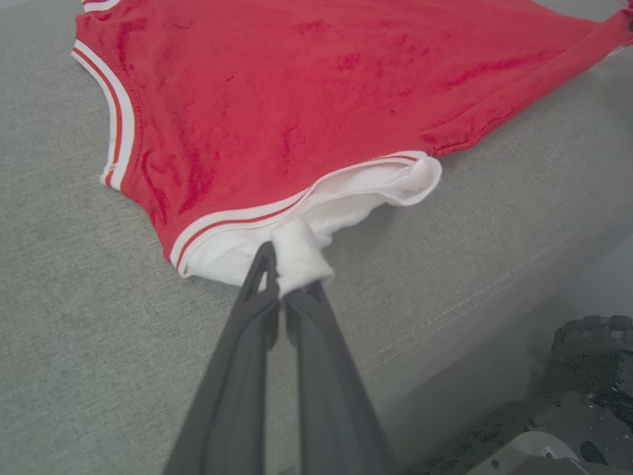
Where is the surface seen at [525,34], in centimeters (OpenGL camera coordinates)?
(20.6, 20.0, -31.6)

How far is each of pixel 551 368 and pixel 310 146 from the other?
1.867ft

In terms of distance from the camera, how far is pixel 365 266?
21.5cm

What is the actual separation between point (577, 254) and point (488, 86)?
16.3 cm

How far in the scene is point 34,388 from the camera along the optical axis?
0.156 m

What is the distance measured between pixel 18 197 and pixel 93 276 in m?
0.080

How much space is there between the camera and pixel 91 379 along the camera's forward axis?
163 millimetres

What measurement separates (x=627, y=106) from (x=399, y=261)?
0.300m

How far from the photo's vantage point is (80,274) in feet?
0.585

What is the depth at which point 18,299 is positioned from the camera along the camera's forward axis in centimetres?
16.8

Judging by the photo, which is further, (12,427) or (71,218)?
(71,218)

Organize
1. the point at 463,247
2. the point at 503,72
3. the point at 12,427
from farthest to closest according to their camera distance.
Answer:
the point at 503,72 > the point at 463,247 > the point at 12,427

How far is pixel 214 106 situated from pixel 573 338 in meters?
0.625

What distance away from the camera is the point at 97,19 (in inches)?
10.31

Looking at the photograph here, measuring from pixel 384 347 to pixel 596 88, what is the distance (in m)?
0.331

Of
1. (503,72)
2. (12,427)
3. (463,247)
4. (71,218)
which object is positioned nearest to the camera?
(12,427)

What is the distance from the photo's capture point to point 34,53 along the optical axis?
0.257 meters

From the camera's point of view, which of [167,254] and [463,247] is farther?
[463,247]

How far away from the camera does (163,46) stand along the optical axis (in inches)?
10.43

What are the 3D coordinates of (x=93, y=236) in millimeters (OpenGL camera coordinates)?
(-136, 1, -188)

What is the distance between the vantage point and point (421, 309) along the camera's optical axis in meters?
0.224

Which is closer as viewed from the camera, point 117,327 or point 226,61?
point 117,327

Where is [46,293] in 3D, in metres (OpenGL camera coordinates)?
(-0.153, -0.032, -0.172)
